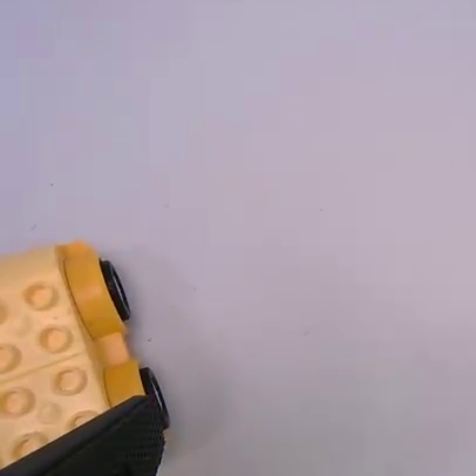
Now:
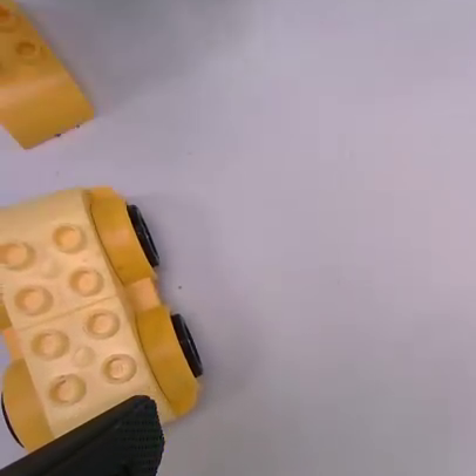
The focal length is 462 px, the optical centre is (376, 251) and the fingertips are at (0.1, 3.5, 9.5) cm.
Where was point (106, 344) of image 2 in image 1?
[73, 401]
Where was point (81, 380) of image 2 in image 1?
[45, 438]
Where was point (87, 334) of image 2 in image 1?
[54, 391]
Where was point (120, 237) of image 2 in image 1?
[91, 292]
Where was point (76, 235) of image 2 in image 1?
[48, 293]
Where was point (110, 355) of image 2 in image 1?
[76, 412]
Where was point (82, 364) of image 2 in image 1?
[48, 420]
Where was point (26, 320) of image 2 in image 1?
out of view
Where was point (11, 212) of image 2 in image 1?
out of view
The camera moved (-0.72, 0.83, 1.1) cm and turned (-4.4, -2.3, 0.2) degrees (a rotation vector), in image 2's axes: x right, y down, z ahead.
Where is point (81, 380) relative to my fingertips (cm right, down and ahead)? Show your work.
Same point in image 1: (45, 438)
Lens distortion: small
With the camera's turn undone = (45, 438) rotated by (4.4, 2.3, -0.2) degrees = (81, 395)
Shift in y = 395 - 380 = 15 px
Pixels from centre = 395 - 251 = 144 px
Depth = (focal length × move down - pixels from centre × move ahead) / shift = (462 × 0.83 - 144 × 1.1) / 15 = (383.46 - 158.4) / 15 = 225.06 / 15 = 15.0 cm
Right of the camera = (x - centre x) × depth / focal length = (81 - 376) × 15.0 / 462 = -9.6 cm
Down from the camera = (y - centre y) × depth / focal length = (380 - 251) × 15.0 / 462 = 4.2 cm
Offset = (right, down, depth) - fingertips = (-9.6, 4.2, 15.0) - (0.1, 3.5, 9.5) = (-9.7, 0.7, 5.5) cm
Would the fingertips close on that exact spot? no
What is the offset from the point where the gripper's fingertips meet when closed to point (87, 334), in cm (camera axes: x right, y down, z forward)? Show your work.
Same point in image 1: (54, 391)
Lens distortion: small
With the camera's turn undone = (54, 391) rotated by (4.4, 2.3, -0.2) degrees = (87, 351)
Shift in y = 351 - 334 = 17 px
Pixels from centre = 351 - 251 = 100 px
Depth = (focal length × move down - pixels from centre × move ahead) / shift = (462 × 0.83 - 100 × 1.1) / 17 = (383.46 - 110) / 17 = 273.46 / 17 = 16.1 cm
Right of the camera = (x - centre x) × depth / focal length = (87 - 376) × 16.1 / 462 = -10.1 cm
Down from the camera = (y - centre y) × depth / focal length = (334 - 251) × 16.1 / 462 = 2.9 cm
Offset = (right, down, depth) - fingertips = (-10.1, 2.9, 16.1) - (0.1, 3.5, 9.5) = (-10.2, -0.6, 6.6) cm
Would the fingertips close on that exact spot? no
